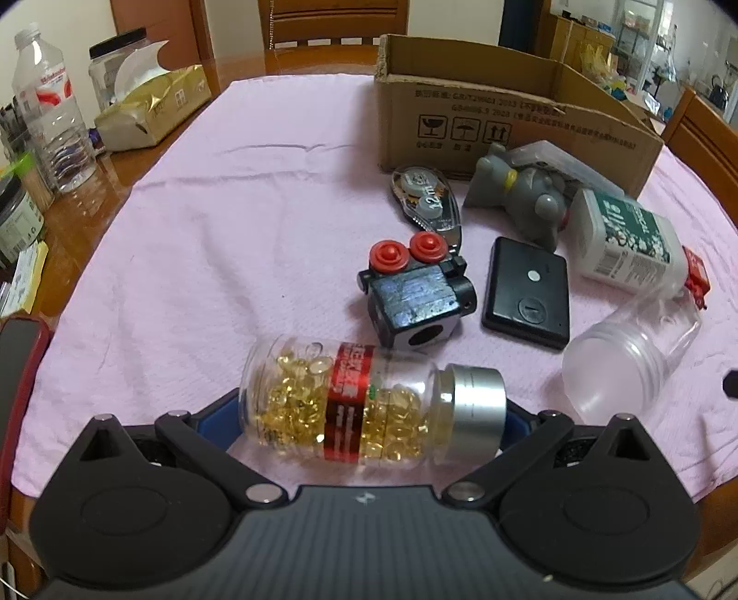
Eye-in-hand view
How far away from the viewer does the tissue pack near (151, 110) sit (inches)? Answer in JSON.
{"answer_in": 10.6}
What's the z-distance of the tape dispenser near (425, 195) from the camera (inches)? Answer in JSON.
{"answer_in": 8.4}
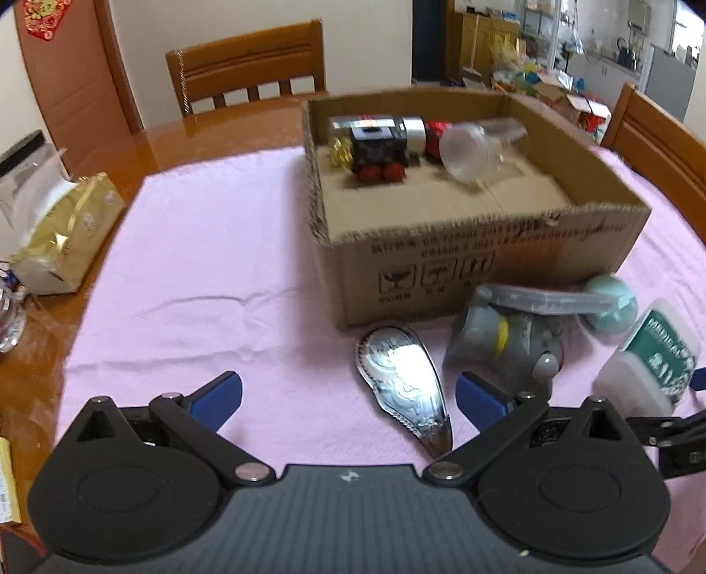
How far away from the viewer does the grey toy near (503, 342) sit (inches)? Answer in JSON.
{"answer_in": 6.3}
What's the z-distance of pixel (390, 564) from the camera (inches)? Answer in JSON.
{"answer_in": 1.4}
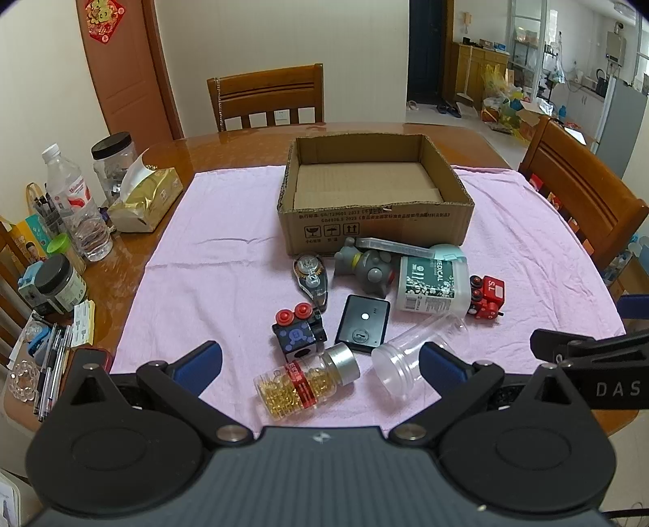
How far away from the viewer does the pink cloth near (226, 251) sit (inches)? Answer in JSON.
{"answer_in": 16.6}
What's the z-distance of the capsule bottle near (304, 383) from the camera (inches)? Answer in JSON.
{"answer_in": 9.7}
